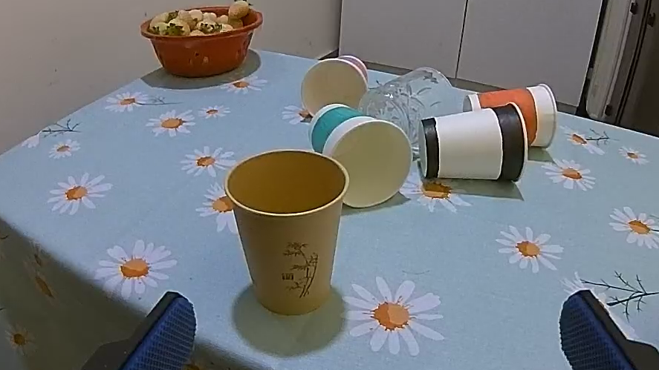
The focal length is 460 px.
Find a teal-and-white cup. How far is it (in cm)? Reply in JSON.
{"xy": [373, 150], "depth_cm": 36.4}
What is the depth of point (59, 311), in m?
0.33
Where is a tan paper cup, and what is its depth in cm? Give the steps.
Pixel: (287, 196)
Edge pixels: (265, 308), (292, 150)
Size in the image = sqrt((292 - 265)^2 + (308 - 150)^2) = 160 px
True size: about 10.1 cm
Depth = focal length * true size / size in the image = 460 * 10.1 / 160 = 29.0 cm
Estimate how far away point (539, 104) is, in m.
0.46
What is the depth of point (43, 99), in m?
0.68
